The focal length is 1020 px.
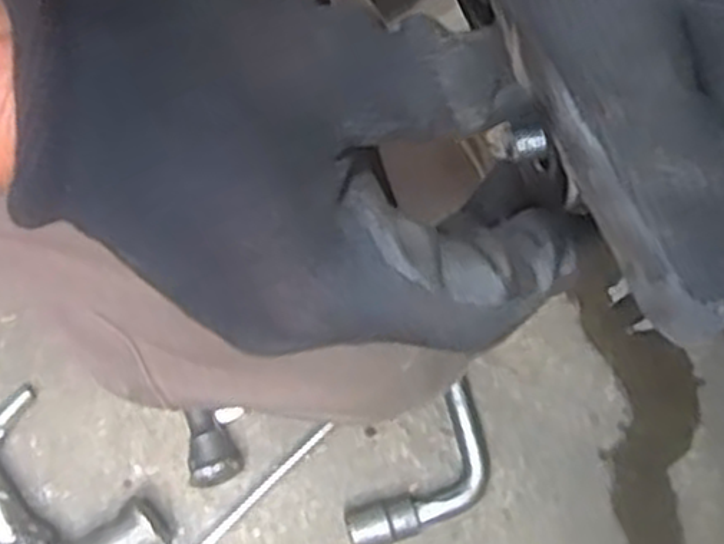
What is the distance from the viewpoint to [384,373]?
0.413 metres

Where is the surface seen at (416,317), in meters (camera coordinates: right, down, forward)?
(0.012, 0.010, 0.232)

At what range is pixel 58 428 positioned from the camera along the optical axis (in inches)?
23.87

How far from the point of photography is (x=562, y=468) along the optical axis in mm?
621

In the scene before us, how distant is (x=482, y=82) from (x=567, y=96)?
64mm

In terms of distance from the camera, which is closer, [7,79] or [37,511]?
[7,79]

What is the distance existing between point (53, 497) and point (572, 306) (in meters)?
0.331

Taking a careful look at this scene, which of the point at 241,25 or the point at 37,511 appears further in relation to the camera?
the point at 37,511

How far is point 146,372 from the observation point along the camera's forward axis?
0.428 meters

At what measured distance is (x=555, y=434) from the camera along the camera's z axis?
62.6 centimetres

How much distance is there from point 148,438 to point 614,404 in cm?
27.7

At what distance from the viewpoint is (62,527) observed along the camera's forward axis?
23.27 inches

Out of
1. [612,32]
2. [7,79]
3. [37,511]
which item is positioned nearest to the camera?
[612,32]

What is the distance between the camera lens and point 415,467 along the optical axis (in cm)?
61.8

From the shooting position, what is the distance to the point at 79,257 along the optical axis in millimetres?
379

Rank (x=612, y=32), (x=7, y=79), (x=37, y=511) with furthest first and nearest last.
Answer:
(x=37, y=511)
(x=7, y=79)
(x=612, y=32)

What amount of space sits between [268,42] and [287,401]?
0.238m

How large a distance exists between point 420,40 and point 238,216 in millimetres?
60

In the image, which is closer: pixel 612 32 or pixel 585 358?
pixel 612 32

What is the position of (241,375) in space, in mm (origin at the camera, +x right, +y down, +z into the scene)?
(-51, 43, 428)

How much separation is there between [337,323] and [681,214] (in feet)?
0.262

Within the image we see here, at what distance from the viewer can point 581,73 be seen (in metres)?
0.174

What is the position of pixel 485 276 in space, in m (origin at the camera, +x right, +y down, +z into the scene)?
(0.028, 0.001, 0.238)
